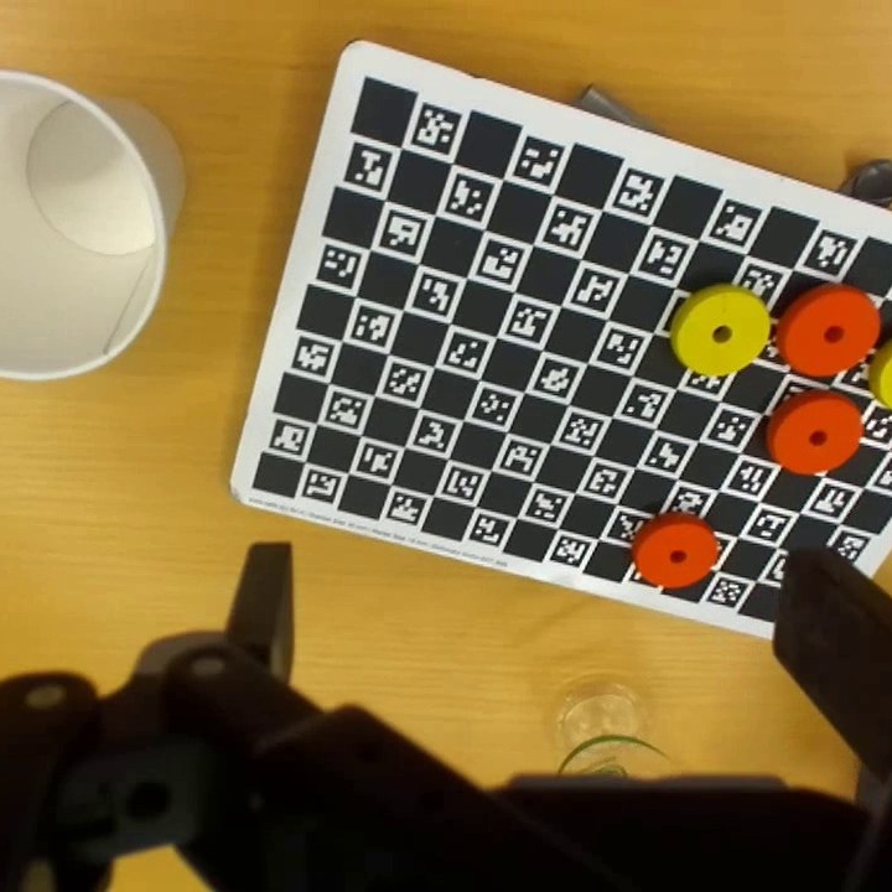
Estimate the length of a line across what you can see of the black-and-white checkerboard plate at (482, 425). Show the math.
Actual size ≈ 20.0 cm
Edges: (577, 587), (714, 155)
Apparent size = √((714 − 577)² + (587 − 155)²) = 453 px
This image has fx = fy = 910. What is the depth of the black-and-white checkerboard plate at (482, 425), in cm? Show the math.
Distance from the camera = focal length × actual size / apparent size = 910 × 20.0 / 453 = 40.2 cm
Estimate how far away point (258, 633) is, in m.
0.126
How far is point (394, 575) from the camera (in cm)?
43.9
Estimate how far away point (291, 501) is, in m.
0.413
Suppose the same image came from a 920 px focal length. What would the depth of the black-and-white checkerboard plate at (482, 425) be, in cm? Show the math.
Distance from the camera = focal length × actual size / apparent size = 920 × 20.0 / 453 = 40.6 cm
